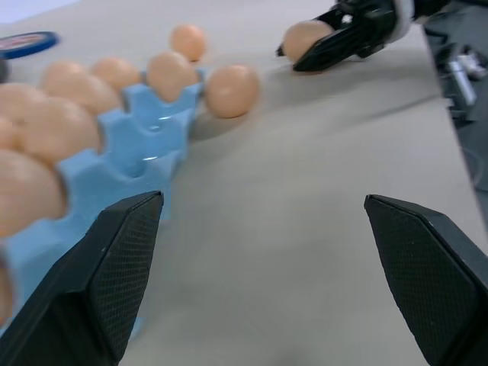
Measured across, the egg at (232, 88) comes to 0.045 m.
